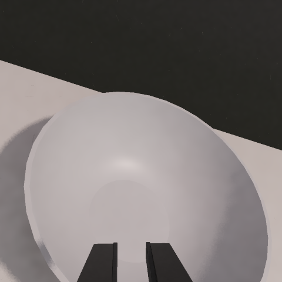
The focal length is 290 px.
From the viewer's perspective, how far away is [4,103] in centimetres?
25.4

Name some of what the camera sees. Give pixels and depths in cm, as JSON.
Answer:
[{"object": "bowl", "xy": [144, 191], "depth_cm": 25.1}]

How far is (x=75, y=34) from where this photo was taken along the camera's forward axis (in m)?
0.408

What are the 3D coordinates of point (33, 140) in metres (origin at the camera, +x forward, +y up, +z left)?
(0.243, 0.000, 0.093)

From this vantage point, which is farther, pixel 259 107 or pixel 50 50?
pixel 259 107

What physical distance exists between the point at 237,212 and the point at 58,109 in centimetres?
18.3

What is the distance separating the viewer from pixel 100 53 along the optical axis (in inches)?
16.95

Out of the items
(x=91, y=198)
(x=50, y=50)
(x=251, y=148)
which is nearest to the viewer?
(x=91, y=198)

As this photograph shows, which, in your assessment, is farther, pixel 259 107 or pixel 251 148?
pixel 259 107

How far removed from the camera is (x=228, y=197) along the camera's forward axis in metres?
0.239

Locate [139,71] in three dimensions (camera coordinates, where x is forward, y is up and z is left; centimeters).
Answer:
(45.3, 11.0, 0.3)

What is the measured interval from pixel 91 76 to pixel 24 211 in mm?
302

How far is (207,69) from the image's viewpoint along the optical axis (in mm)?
446

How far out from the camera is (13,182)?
214 millimetres

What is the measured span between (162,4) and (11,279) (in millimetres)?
346

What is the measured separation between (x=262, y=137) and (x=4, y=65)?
1.538 feet

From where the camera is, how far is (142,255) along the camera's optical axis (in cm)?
21.6

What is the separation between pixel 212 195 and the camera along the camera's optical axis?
0.247 m
